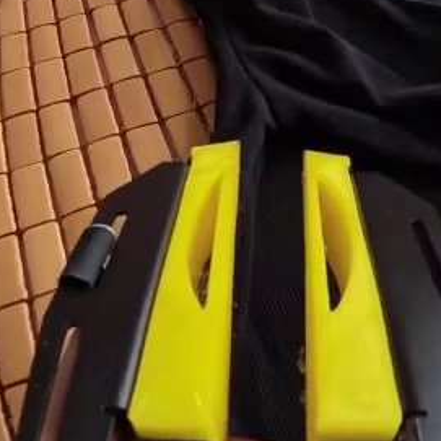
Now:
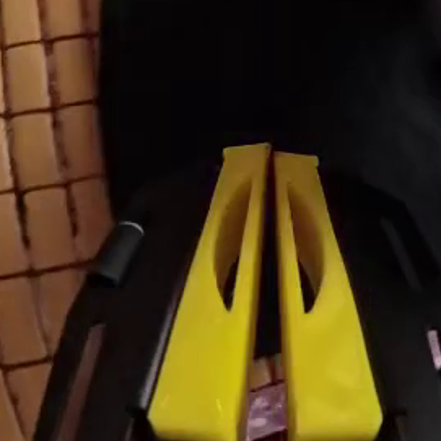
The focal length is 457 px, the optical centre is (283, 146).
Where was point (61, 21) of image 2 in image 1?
out of view
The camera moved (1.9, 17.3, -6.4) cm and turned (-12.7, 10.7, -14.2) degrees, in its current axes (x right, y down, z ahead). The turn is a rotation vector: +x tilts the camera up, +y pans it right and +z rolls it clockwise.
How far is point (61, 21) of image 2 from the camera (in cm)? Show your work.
In image 1: out of view, so can't triangulate
Depth ≈ 24.5 cm
